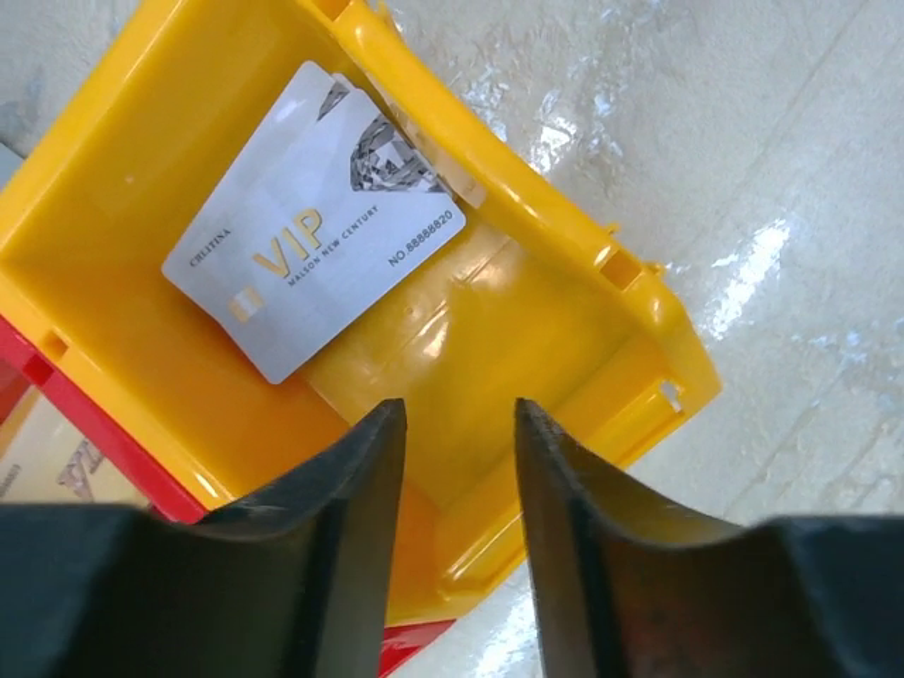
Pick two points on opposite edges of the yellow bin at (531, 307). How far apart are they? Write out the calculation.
Physical size ≈ 11.7 cm
Edge pixels: (170, 473), (491, 133)
Size in the image = √((491 − 170)² + (473 − 133)²) = 468 px
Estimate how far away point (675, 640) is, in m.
0.047
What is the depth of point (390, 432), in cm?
12.1
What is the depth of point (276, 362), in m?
0.185
